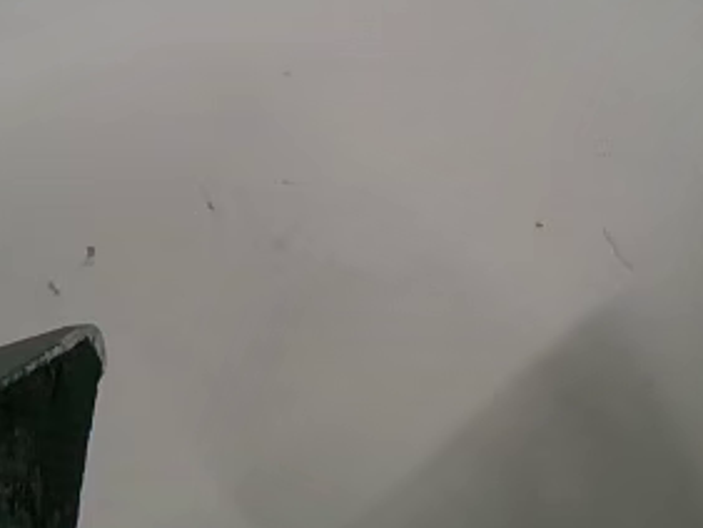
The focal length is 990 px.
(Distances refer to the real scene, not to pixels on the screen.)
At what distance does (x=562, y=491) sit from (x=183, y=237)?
0.059 m

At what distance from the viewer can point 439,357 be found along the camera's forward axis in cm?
12.4

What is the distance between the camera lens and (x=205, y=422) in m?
0.118

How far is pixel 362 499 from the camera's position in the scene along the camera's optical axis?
0.114 meters

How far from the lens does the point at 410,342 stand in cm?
12.5

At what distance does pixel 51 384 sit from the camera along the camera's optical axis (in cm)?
8.6

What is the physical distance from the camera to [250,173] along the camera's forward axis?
5.44 inches

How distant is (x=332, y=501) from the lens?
11.4 centimetres

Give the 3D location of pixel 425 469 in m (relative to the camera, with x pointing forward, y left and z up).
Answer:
(0.116, -0.008, -0.024)

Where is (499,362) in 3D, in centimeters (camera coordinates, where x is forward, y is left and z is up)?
(12.3, -1.8, -1.2)

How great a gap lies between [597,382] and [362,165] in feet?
0.145

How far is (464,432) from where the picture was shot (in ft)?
0.388

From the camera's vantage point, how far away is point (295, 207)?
135 mm

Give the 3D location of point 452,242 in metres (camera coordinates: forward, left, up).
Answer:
(0.133, -0.013, 0.003)
